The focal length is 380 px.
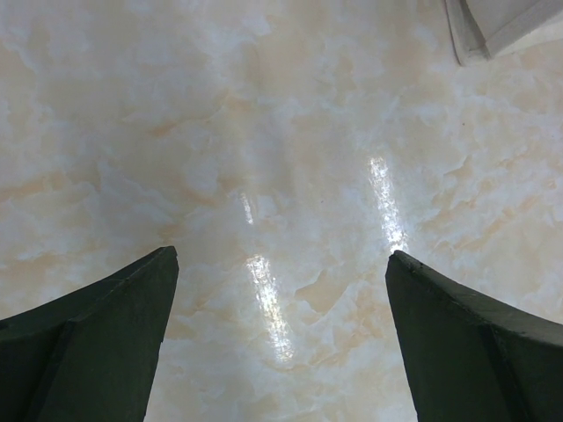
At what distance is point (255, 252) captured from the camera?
282mm

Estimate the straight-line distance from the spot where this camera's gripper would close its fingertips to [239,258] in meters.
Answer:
0.135

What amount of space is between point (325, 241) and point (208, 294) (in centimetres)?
9.6

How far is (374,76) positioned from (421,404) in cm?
23.8

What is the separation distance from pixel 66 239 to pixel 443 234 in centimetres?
28.3

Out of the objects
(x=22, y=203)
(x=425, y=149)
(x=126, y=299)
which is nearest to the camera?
(x=126, y=299)

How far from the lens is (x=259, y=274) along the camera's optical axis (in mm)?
284

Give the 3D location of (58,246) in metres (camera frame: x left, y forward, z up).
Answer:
(0.154, 0.259, -0.025)

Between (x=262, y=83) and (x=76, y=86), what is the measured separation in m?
0.126

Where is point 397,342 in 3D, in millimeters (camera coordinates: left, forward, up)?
(-93, 307, -106)

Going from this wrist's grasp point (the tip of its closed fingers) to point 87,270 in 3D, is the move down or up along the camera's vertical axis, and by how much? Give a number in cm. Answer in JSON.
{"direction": "down", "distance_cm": 2.2}

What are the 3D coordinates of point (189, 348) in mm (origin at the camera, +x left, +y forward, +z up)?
(68, 280, -102)

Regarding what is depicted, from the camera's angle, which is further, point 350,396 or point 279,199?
point 350,396

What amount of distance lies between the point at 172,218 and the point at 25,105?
0.399 feet

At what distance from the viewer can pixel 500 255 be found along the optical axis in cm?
31.6

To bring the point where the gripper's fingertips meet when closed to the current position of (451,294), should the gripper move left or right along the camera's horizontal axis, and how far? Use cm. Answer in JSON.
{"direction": "right", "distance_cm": 4.6}

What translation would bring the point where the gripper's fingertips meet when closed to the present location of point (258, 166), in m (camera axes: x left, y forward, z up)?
(0.016, 0.128, 0.052)

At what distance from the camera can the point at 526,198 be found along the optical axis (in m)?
0.316

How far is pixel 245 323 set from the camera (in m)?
0.285

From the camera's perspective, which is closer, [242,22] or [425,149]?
[242,22]

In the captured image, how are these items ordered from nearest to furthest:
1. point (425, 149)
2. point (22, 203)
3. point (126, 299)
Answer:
point (126, 299) < point (22, 203) < point (425, 149)

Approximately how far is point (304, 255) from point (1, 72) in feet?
0.791

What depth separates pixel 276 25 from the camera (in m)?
0.272

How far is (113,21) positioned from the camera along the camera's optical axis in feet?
0.833

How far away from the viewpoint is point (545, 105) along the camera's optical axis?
31.2 cm

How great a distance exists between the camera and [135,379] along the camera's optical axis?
0.109 m

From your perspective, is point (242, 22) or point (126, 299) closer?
point (126, 299)
